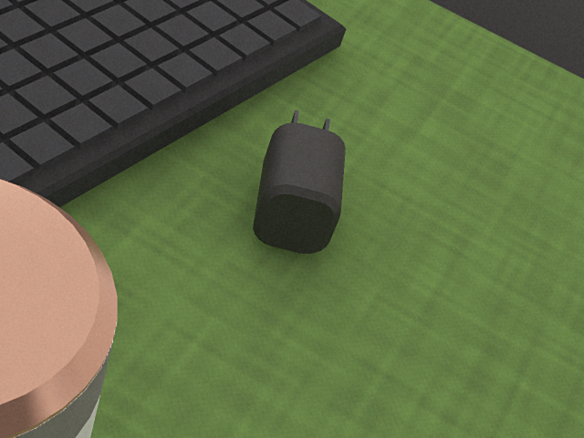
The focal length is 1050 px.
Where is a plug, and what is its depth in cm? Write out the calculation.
Pixel: (300, 188)
Endpoints: (291, 250), (311, 126)
Apparent size = √((311 − 291)² + (250 − 126)²) = 126 px
Actual size ≈ 4.7 cm
Distance from the camera = focal length × actual size / apparent size = 1050 × 4.7 / 126 = 39.2 cm
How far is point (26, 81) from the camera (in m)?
0.40
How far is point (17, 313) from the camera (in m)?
0.19
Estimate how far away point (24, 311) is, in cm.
19.0
